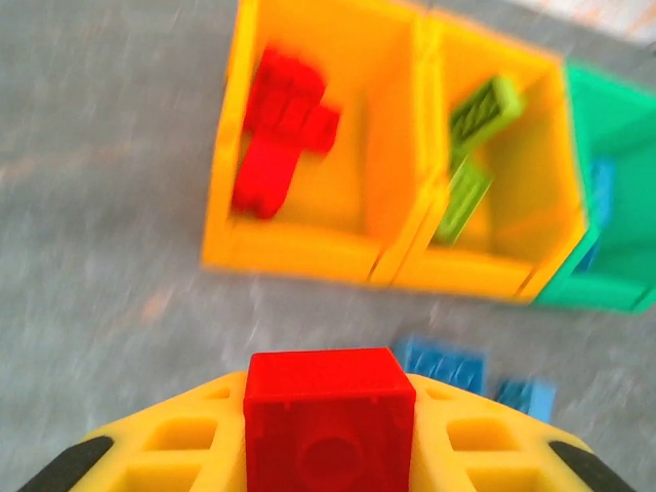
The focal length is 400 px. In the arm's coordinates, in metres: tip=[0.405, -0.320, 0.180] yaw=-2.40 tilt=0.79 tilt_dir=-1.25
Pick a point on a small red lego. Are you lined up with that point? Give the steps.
Small red lego: at (329, 414)
Spot straight below the gripper: (225, 370)
Error right in the image ≈ -0.011 m (measured parallel to the ground, though from here the point appears right of the landing spot)
Error up in the image ≈ 0.000 m
Image right, in the arm's axes = (cos(yaw), sin(yaw)) = (cos(-2.40), sin(-2.40)) = (-0.737, -0.675)
Image up, in the arm's axes = (-sin(yaw), cos(yaw)) = (0.675, -0.737)
Move = error right × image right + error up × image up = -0.011 × (-0.737, -0.675) + 0.000 × (0.675, -0.737) = (0.008, 0.007) m
Target = tip + move = (0.405, -0.320) + (0.008, 0.007) = (0.413, -0.313) m
Length of the move = √(0.008² + 0.007²) = 0.011 m
Lined up (within 0.02 m)? 0.011 < 0.02, so yes
